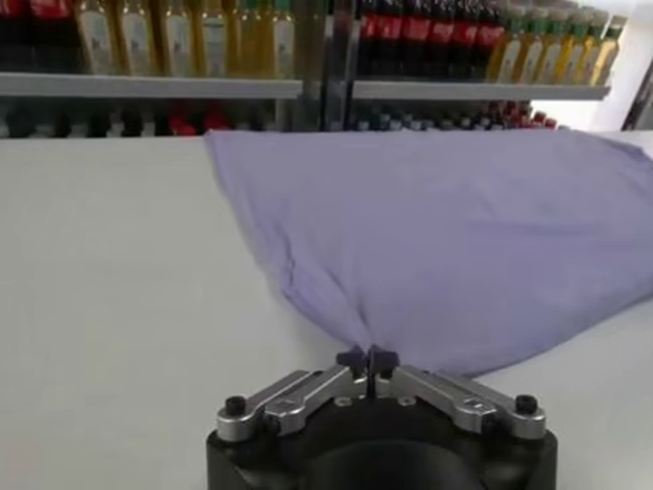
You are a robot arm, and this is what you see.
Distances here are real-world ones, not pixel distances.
* **distance point [51, 232] to point [383, 188]:** 27.3 centimeters
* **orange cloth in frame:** no
